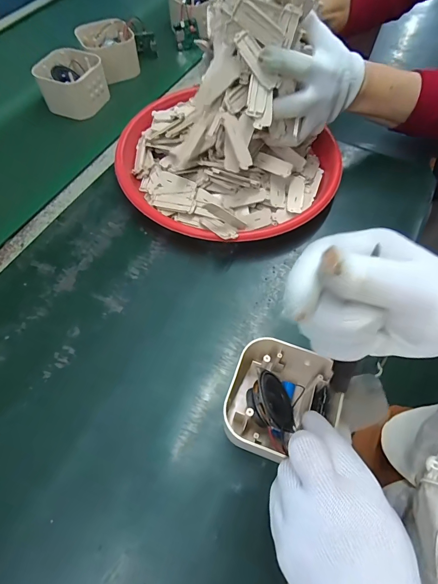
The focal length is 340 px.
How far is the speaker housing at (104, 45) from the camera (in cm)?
59.1
